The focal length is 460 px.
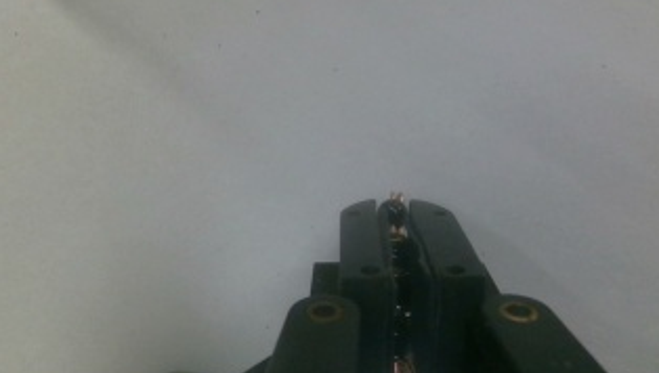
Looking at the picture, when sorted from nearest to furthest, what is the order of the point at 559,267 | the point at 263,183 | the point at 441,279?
the point at 441,279 → the point at 559,267 → the point at 263,183

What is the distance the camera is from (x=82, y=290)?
116mm

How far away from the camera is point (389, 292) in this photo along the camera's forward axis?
70mm

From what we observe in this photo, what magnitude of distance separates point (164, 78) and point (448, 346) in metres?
0.12

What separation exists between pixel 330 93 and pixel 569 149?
7.0cm

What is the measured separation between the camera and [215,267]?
0.376 ft

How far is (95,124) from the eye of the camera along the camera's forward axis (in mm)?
145

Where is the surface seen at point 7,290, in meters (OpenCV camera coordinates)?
(-0.082, 0.027, 0.118)

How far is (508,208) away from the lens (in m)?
0.11

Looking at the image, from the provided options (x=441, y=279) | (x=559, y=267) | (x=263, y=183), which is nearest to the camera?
(x=441, y=279)

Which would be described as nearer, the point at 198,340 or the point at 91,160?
the point at 198,340

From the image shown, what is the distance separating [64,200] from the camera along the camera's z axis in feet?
0.43

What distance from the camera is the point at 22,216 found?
0.13 meters

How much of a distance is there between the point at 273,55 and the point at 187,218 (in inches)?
2.44

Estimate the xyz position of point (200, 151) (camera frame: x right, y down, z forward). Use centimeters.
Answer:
(-3.7, -1.0, 13.5)

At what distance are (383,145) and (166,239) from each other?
6.3 centimetres

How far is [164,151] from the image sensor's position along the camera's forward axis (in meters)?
0.14

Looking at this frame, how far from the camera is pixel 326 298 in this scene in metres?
0.07

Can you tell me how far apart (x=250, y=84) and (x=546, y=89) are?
0.09 meters

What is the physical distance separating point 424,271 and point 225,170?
74 millimetres

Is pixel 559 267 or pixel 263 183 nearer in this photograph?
pixel 559 267

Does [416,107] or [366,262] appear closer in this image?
[366,262]

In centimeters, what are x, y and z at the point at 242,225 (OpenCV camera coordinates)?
(-2.3, 1.0, 12.0)
